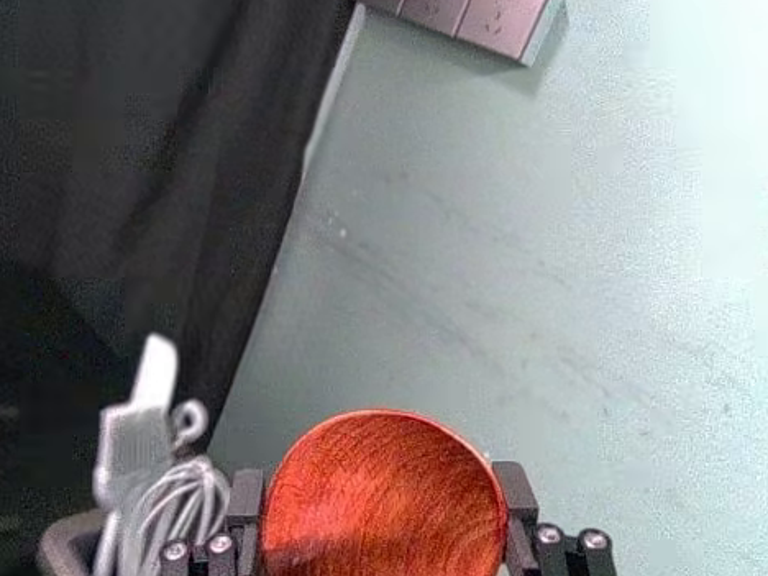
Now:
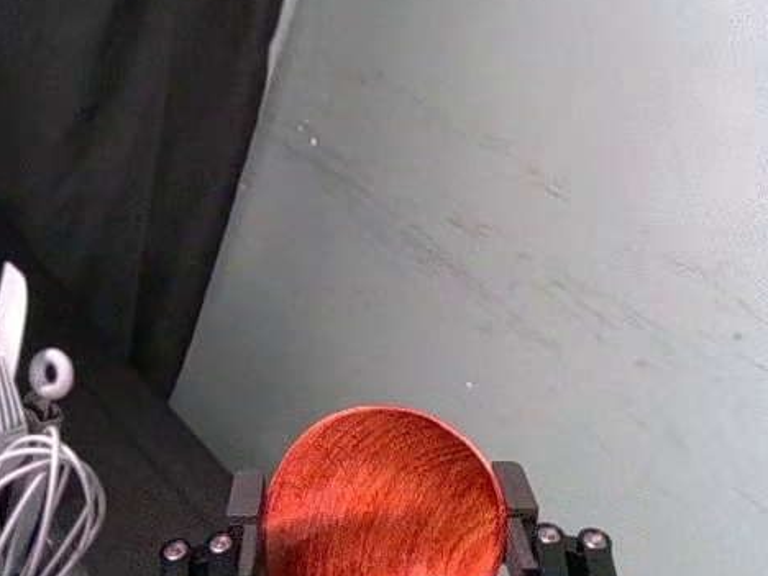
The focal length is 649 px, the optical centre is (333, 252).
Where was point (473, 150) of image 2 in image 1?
[488, 242]
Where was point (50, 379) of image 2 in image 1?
[187, 425]
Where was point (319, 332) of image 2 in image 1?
[345, 405]
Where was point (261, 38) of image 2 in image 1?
[299, 141]
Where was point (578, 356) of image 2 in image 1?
[586, 428]
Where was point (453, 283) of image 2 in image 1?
[471, 360]
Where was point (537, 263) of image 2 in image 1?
[547, 343]
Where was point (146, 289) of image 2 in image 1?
[184, 364]
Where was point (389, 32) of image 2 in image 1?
[413, 139]
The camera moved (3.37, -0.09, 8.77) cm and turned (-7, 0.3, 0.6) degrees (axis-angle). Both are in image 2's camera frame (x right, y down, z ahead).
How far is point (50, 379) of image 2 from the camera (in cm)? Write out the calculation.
Match in image 1: (187, 425)
Lens distortion: small
Without the rotation = (187, 425) rotated by (7, -0.3, -0.6) degrees = (188, 344)
Shift in x = 188 - 50 = 138 px
Pixels from centre = 188 - 333 = -145 px
Depth = (focal length * move right - pixels from centre * move ahead) / shift = (649 * 3.37 - (-145) * 8.77) / 138 = (2187.13 - (-1271.65)) / 138 = 3458.78 / 138 = 25.1 cm
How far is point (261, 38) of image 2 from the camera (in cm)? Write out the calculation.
Match in image 1: (299, 141)
Lens distortion: small
Without the rotation = (299, 141) rotated by (7, -0.3, -0.6) degrees = (293, 58)
Shift in x = 293 - 261 = 32 px
Pixels from centre = 293 - 333 = -40 px
Depth = (focal length * move right - pixels from centre * move ahead) / shift = (649 * 3.37 - (-40) * 8.77) / 32 = (2187.13 - (-350.8)) / 32 = 2537.93 / 32 = 79.3 cm
